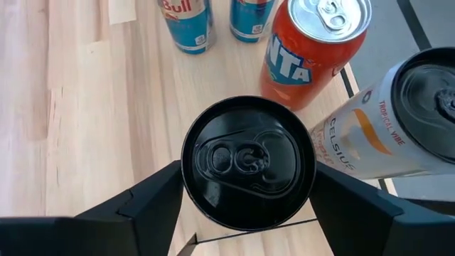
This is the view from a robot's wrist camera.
1. If a scanner bar swept this photo starting at its right side, which would it pass over later, the dark-topped can at (384, 138) or the black-topped can at (249, 158)?
[1] the black-topped can
[2] the dark-topped can
1
2. With col = 1 - int(2 * x / width), which index would the dark-topped can at (384, 138) get, column 0 or column 1?
[1] column 0
[2] column 1
1
3. Does the orange can at (316, 39) come after or before the image centre in a right-to-left scan?
[1] before
[2] after
1
4. Looking at a transparency of this image from its reverse side, is the orange can at (316, 39) to the left or right?
[1] right
[2] left
2
